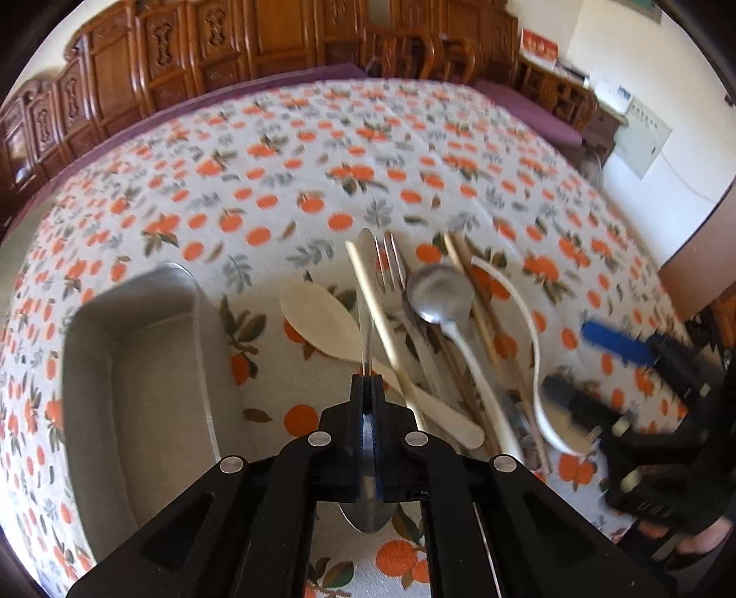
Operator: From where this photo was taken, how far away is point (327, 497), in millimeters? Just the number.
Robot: 66
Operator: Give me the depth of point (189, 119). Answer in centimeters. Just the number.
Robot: 35.0
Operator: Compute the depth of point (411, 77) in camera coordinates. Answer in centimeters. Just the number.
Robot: 58.9
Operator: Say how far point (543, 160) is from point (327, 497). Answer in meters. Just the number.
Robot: 0.502
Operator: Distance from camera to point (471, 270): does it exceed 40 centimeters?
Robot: no
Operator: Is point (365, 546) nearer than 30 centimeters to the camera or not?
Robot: yes
